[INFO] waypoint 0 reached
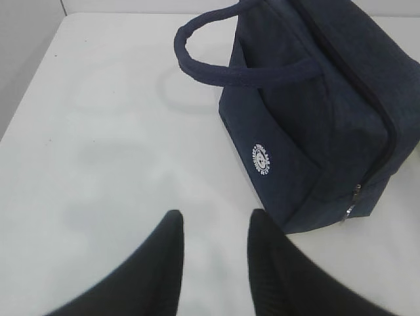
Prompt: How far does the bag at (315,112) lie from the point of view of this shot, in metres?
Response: 0.268

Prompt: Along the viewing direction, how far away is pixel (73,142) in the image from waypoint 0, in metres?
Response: 0.440

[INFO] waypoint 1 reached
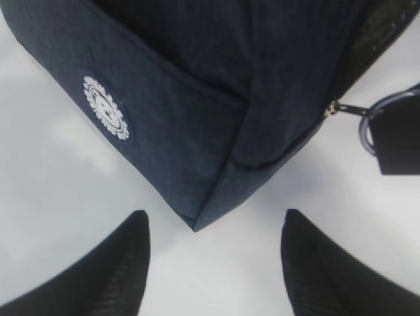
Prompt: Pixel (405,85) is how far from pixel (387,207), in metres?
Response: 0.100

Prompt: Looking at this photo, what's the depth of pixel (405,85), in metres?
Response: 0.250

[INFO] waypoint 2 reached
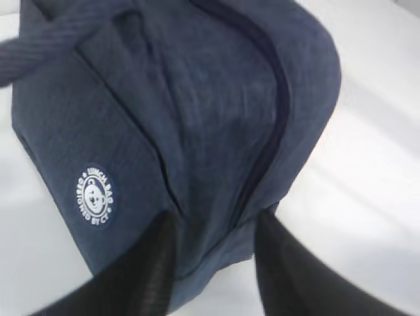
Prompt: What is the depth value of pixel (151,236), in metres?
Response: 0.095

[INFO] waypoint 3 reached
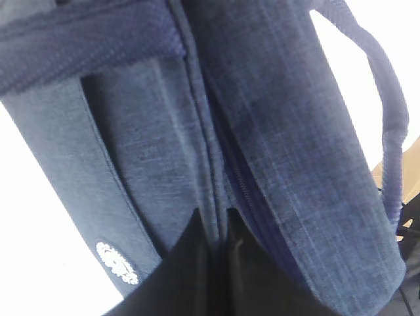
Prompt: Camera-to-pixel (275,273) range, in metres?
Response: 0.077

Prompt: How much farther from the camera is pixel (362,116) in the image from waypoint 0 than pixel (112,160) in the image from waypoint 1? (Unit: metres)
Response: 0.035

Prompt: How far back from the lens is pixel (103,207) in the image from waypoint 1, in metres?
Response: 0.211

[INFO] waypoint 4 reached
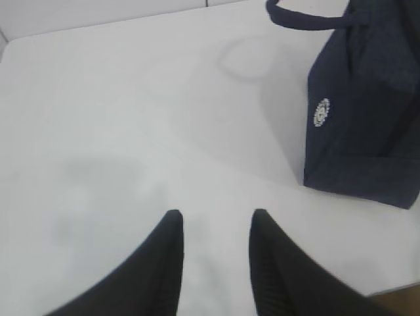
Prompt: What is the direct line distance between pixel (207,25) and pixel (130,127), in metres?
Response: 0.271

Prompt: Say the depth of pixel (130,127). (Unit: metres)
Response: 0.455

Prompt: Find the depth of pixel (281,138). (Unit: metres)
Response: 0.430

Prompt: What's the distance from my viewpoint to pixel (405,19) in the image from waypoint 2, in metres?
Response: 0.572

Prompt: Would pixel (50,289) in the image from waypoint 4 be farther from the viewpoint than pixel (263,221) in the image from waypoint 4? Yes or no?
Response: Yes.

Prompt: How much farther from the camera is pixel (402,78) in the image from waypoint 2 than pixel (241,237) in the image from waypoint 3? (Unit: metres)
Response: 0.356

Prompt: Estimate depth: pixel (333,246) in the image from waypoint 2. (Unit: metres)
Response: 0.270

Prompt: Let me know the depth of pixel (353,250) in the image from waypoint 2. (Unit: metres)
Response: 0.272

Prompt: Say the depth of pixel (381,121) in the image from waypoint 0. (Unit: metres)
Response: 0.261

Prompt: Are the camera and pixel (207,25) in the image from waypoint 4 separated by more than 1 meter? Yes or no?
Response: No.

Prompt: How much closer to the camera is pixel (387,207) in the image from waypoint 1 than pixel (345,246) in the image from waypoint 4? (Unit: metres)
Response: 0.124

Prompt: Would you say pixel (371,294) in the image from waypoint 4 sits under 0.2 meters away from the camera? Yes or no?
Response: No.

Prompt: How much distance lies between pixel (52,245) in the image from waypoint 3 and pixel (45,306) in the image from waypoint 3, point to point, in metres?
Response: 0.046

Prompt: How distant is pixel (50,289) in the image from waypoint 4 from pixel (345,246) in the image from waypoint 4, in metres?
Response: 0.301

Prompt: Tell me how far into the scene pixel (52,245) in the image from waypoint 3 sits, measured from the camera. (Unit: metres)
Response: 0.248

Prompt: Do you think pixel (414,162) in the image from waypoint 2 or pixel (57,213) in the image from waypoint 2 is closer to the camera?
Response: pixel (57,213) in the image from waypoint 2

